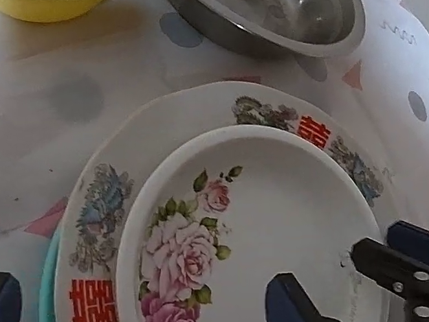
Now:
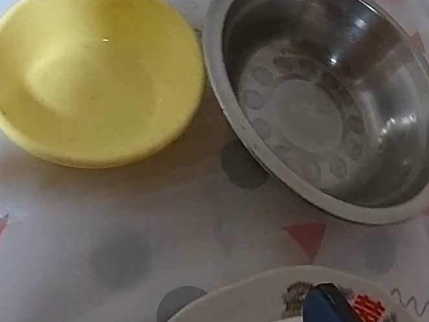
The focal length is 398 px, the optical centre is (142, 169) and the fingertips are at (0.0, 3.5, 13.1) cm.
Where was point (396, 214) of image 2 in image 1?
[322, 48]
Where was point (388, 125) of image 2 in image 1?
out of view
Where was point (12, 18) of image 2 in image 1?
out of view
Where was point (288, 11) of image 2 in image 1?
out of view
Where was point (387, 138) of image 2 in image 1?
[303, 6]
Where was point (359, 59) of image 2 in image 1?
out of view
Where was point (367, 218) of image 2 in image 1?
[297, 47]
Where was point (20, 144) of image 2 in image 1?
out of view
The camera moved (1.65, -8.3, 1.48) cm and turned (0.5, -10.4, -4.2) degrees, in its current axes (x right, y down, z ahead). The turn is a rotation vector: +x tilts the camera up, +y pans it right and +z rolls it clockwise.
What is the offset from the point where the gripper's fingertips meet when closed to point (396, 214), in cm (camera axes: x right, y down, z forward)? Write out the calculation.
Match in image 1: (322, 48)
Lens distortion: too large to triangulate
Depth ~ 17.3 cm
Right of the camera ~ 13.1 cm
Down from the camera ~ 2.3 cm
Offset = (right, down, depth) - fingertips = (13.1, 2.3, 17.3) - (0.0, 3.5, 13.1) = (13.1, -1.2, 4.2) cm
Between the fingers? no
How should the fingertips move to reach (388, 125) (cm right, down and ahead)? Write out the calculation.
Match in image 1: out of view, so can't triangulate
Depth ~ 24.1 cm
Right of the camera ~ 17.4 cm
Down from the camera ~ -3.1 cm
Offset = (right, down, depth) - fingertips = (17.4, -3.1, 24.1) - (0.0, 3.5, 13.1) = (17.4, -6.6, 11.0) cm
Between the fingers? no
